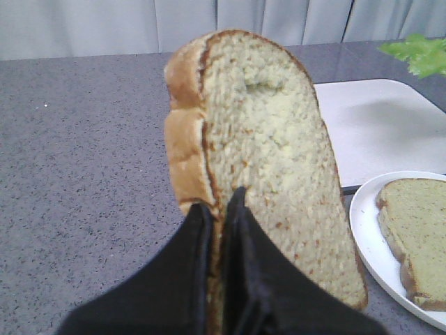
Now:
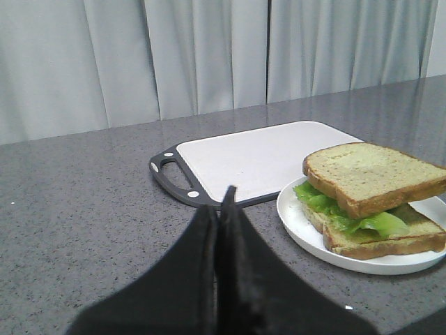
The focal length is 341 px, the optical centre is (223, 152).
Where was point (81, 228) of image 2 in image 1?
[126, 194]
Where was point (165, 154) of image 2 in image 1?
hidden
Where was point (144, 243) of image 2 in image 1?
hidden
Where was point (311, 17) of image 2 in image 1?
out of view
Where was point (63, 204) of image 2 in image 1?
[108, 155]
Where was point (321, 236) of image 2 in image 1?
[398, 265]
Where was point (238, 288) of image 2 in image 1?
on the gripper
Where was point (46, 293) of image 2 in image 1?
[87, 278]
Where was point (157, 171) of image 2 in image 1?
hidden
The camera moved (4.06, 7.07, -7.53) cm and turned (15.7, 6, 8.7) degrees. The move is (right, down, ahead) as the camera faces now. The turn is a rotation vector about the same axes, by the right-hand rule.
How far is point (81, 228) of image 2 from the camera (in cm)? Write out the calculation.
Match in image 1: (126, 194)
Lens distortion: small
Without the rotation = (126, 194) rotated by (-15.7, -6, -8.7) degrees = (92, 318)
Shift in y = 318 - 228 = 90 px
Pixels from centre = 318 - 152 = 166 px
Depth = (focal length * move down - pixels from centre * move ahead) / shift = (341 * 7.07 - 166 * (-7.53)) / 90 = (2410.87 - (-1249.98)) / 90 = 3660.85 / 90 = 40.7 cm
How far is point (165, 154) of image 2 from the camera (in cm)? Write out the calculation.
Match in image 1: hidden, so can't triangulate
Depth ~ 58.3 cm
